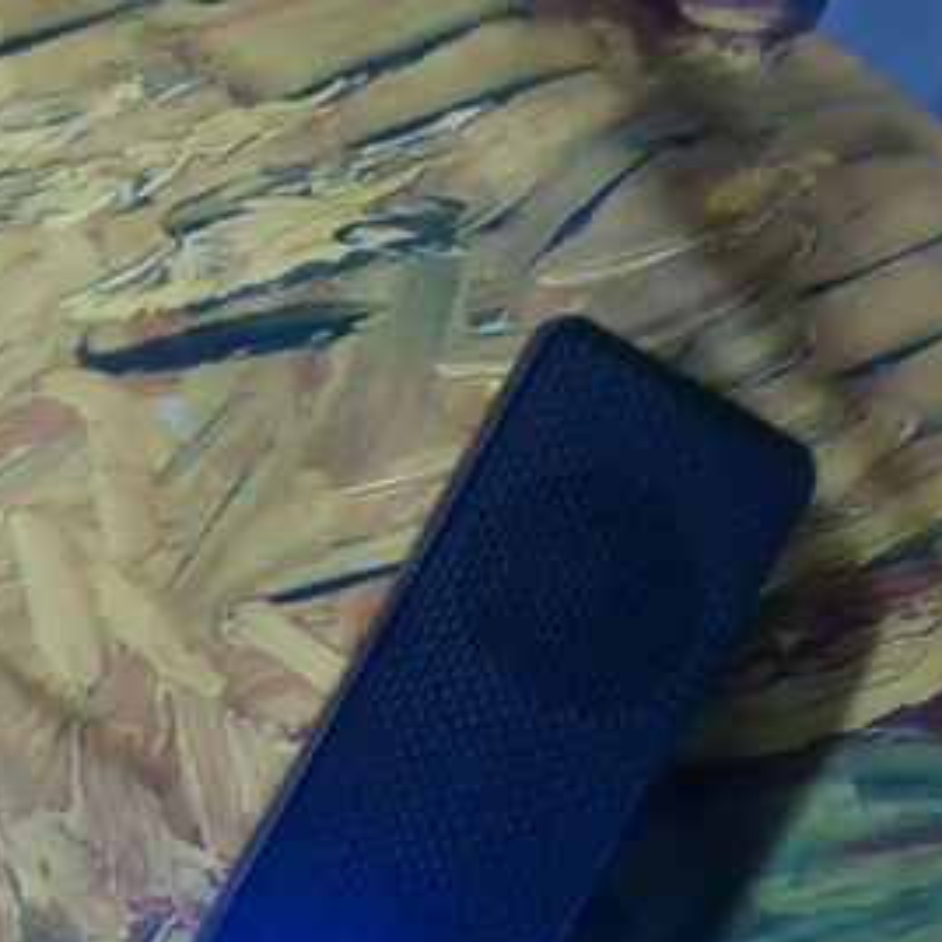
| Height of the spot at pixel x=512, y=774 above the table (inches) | 2 |
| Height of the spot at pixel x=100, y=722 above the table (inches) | 0 |
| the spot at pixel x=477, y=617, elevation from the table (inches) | 2 |
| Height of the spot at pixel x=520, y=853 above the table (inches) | 2 |
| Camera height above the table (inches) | 13 |
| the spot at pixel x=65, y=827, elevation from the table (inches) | 0 |
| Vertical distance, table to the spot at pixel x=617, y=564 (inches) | 2 |
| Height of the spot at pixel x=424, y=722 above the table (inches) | 2 |
